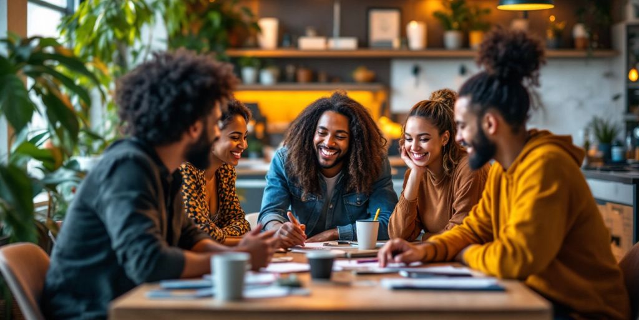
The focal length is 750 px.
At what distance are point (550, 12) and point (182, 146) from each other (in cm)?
612

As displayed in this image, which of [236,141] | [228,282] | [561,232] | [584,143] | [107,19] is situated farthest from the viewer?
[584,143]

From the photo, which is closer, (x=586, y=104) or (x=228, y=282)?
(x=228, y=282)

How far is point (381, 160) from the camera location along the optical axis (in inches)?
123

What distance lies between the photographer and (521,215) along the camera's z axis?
182 centimetres

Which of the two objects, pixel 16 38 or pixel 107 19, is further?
pixel 107 19

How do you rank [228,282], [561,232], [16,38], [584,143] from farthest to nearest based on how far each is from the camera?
1. [584,143]
2. [16,38]
3. [561,232]
4. [228,282]

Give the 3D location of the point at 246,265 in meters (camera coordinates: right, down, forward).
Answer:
(-0.15, 0.22, 1.58)

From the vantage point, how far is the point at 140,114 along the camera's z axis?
6.23 feet

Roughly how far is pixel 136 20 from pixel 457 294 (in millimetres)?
3151

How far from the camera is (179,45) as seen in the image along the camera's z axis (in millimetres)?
6277

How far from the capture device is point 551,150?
6.15 ft

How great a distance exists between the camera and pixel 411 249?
2045mm

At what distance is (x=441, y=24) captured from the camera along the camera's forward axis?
7.20 meters

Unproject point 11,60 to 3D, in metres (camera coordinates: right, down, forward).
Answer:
(-0.95, -0.31, 2.31)

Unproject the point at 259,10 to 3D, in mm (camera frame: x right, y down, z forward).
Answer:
(-599, -1481, 7434)

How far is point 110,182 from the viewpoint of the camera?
176 centimetres

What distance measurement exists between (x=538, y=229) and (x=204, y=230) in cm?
123

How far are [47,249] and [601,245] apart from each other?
213 centimetres

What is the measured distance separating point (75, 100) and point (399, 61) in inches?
155

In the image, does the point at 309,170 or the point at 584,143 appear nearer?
the point at 309,170

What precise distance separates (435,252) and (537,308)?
0.65 meters

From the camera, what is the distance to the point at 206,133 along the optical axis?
195 centimetres
